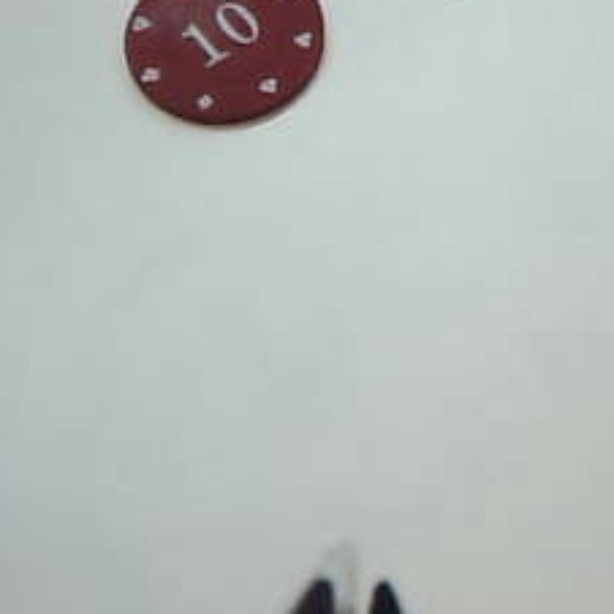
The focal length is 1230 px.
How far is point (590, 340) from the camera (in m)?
0.21
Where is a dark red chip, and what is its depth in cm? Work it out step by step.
Location: (221, 42)
Edges: (126, 40), (321, 40)
Span in the image = 321 − 126 = 195 px
Physical span ≈ 3.8 cm
Distance = focal length × physical span ÷ span in the image = 1230 × 3.8 ÷ 195 = 24.0 cm
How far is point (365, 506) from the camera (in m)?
0.20
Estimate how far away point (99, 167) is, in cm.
23.0
